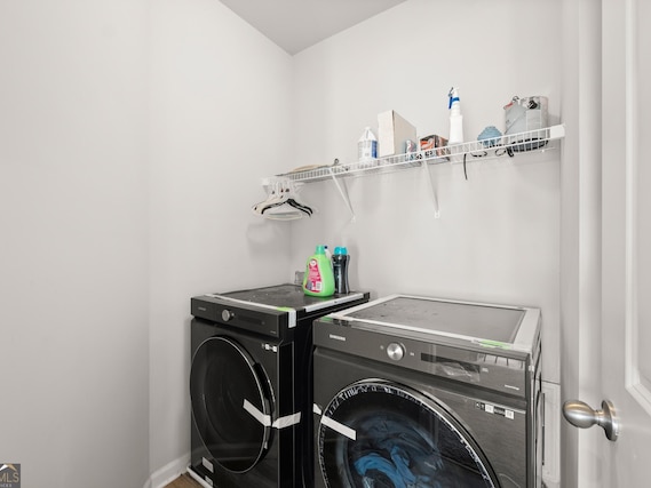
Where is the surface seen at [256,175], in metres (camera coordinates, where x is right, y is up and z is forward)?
(-0.51, 0.51, 2.25)

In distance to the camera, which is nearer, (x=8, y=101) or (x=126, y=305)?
(x=8, y=101)

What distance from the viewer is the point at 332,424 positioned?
1229 mm

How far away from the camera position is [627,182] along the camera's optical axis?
56 cm

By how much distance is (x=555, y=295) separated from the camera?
1.52m

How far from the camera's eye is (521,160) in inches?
63.4

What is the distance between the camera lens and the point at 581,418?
0.64 meters

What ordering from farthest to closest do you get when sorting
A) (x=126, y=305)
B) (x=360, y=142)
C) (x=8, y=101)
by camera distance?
(x=360, y=142), (x=126, y=305), (x=8, y=101)

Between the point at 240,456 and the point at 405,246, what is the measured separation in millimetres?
1456

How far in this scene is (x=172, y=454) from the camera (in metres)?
1.72

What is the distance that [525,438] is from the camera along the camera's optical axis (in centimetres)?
88

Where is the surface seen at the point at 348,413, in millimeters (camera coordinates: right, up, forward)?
(85, -656, 1194)

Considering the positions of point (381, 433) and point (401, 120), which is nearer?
point (381, 433)

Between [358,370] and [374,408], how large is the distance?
138 mm

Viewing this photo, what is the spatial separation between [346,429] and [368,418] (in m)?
0.12

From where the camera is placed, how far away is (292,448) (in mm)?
1393

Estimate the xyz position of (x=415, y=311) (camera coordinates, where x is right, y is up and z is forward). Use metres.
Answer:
(0.43, -0.33, 1.51)

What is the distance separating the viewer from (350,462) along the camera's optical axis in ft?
3.91

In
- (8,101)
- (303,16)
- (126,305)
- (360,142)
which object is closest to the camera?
(8,101)

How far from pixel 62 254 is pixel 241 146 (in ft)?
4.19

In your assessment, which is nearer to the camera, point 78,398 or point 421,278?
point 78,398

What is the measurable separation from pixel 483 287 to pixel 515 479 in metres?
0.98

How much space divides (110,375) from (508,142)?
2.13 meters
